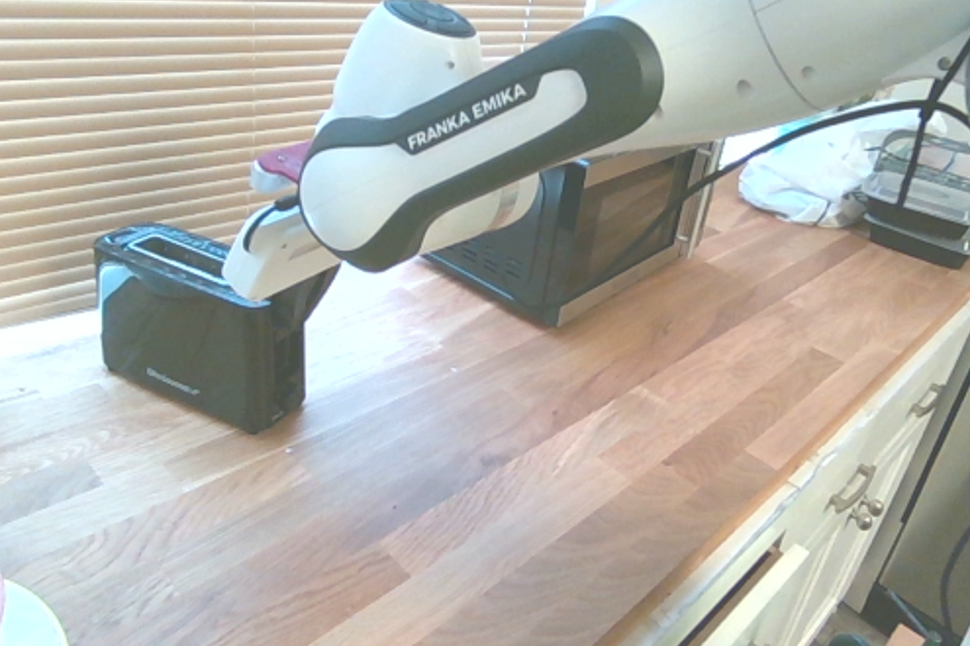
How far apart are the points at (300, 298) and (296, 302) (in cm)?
1.0
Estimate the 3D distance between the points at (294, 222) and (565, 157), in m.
0.273
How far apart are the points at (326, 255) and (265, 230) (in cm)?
8.4
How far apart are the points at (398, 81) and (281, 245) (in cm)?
15.6
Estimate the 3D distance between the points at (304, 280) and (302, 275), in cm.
3.9
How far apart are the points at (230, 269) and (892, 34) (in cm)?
48.6
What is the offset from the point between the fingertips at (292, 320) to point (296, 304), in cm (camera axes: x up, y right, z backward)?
1.7, 1.4, 3.4
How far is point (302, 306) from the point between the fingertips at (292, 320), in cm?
4.1
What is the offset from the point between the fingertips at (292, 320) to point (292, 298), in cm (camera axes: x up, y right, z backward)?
2.3, 1.1, 3.4
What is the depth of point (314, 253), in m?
0.641
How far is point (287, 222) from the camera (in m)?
0.593
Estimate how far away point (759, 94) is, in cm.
39.1
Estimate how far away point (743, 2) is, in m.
0.373
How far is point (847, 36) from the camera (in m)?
0.357
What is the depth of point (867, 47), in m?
0.359
